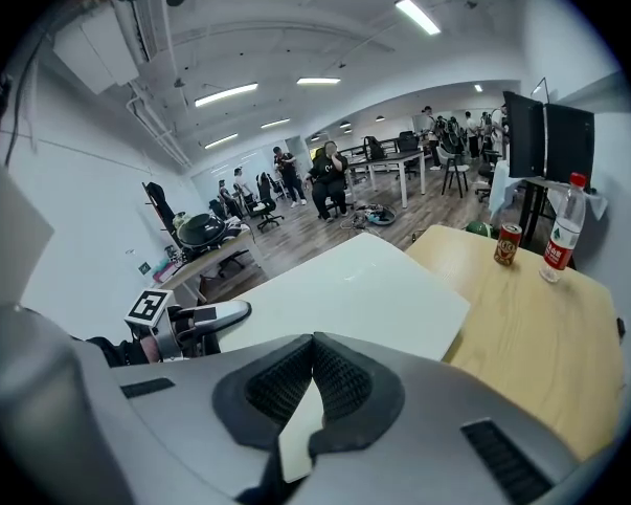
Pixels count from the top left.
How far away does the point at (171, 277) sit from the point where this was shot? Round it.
83 cm
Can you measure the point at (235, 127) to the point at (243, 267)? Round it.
513 cm
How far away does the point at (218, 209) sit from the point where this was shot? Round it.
510 cm
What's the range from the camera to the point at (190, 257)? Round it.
91 cm
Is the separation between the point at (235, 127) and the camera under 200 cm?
no
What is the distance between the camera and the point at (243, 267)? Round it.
227 cm
